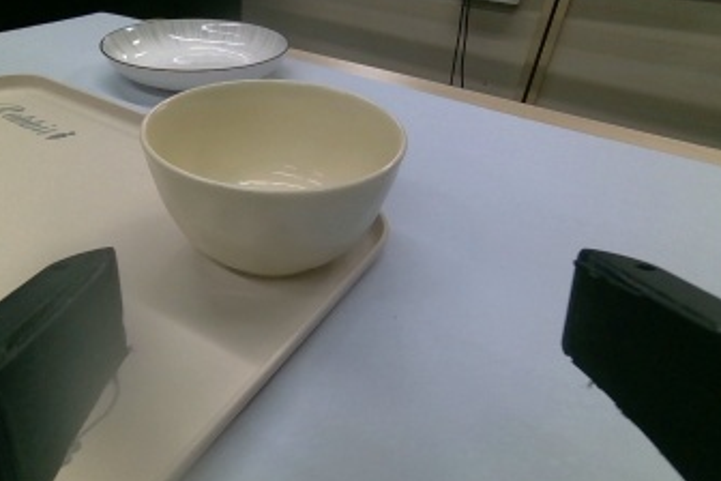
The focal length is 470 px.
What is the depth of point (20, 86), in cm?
40.5
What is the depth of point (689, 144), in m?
0.423
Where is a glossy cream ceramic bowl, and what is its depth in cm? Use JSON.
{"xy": [275, 153], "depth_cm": 27.9}
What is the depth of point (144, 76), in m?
0.398
